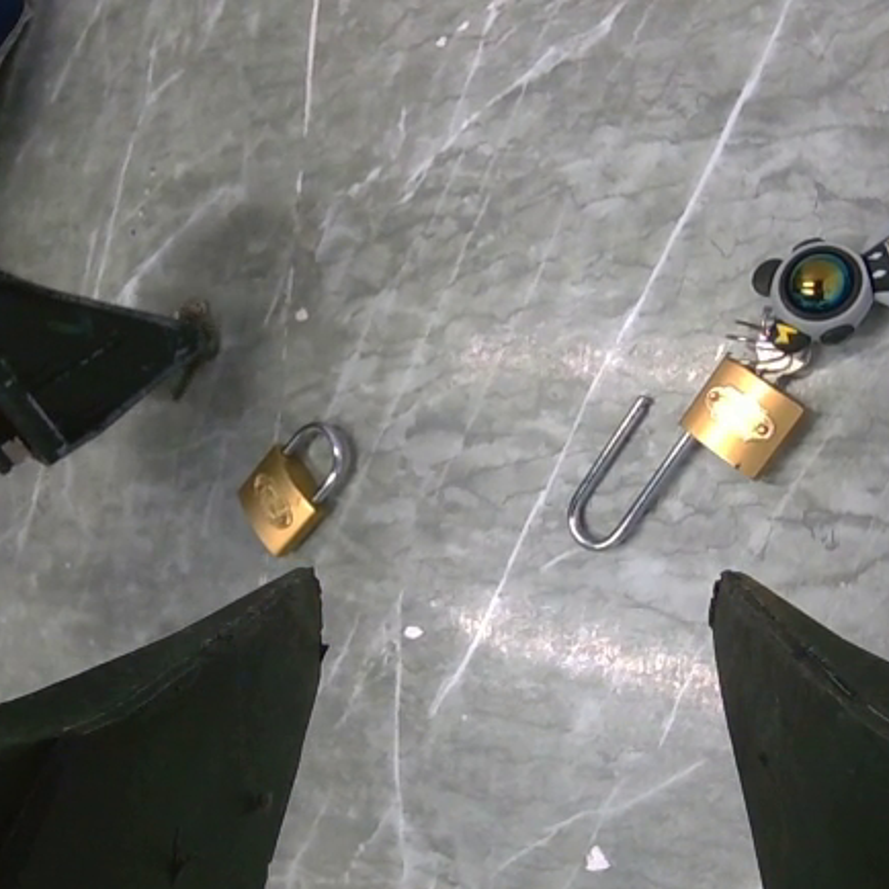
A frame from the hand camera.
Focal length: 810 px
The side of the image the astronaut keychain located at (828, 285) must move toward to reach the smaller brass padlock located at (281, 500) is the left.
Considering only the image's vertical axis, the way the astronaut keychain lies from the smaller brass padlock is up.
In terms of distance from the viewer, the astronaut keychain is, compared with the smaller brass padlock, closer.
